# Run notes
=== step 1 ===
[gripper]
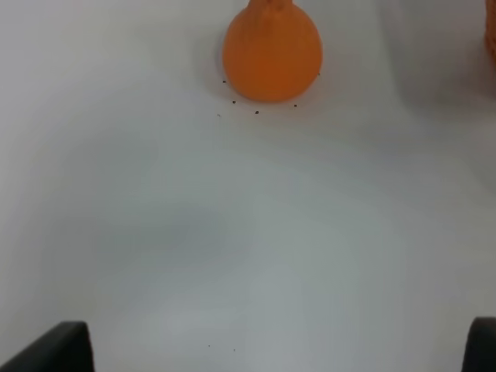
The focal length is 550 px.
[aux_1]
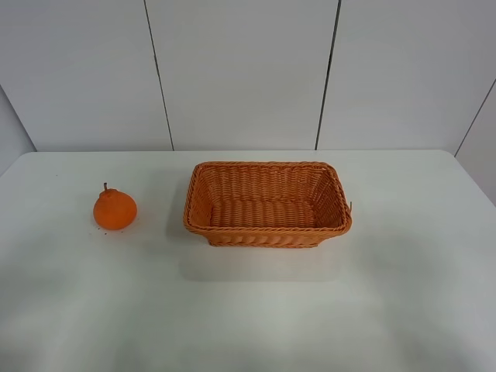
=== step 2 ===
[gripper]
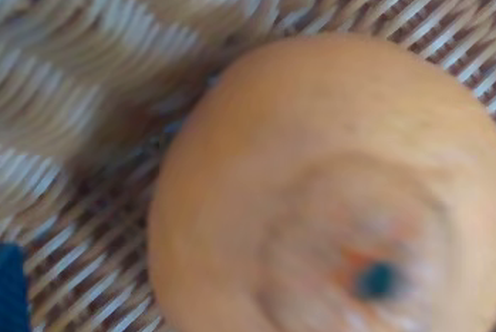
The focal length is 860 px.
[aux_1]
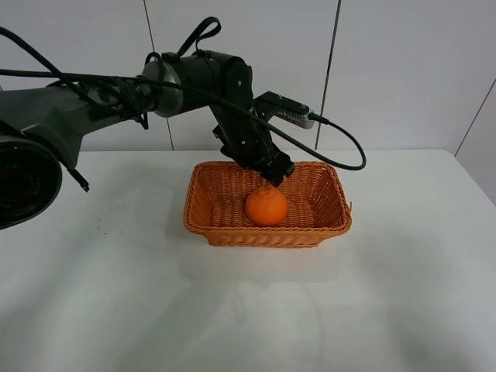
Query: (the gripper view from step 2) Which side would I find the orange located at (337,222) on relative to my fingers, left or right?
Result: right
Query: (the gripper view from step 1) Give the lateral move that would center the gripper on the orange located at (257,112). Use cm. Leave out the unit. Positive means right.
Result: -0.7
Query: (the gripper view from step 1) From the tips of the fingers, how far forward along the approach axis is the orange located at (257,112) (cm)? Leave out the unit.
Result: 37.3
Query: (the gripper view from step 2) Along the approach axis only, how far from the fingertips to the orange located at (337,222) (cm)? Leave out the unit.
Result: 2.8
